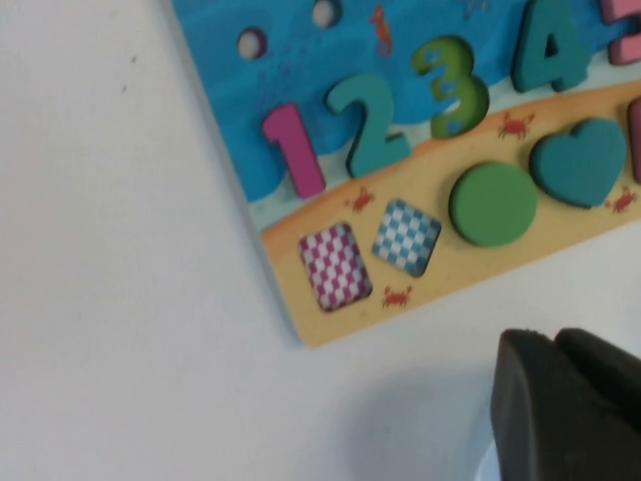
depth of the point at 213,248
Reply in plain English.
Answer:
The estimated depth of the point at 213,248 from the camera is 27.5 cm.
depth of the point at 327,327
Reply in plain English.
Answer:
The estimated depth of the point at 327,327 from the camera is 27.3 cm.
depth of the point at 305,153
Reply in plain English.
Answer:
The estimated depth of the point at 305,153 from the camera is 25.9 cm.
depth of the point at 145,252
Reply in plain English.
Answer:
The estimated depth of the point at 145,252 from the camera is 27.6 cm.
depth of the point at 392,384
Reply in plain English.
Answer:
The estimated depth of the point at 392,384 from the camera is 28.0 cm.
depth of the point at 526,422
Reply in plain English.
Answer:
The estimated depth of the point at 526,422 from the camera is 9.6 cm.
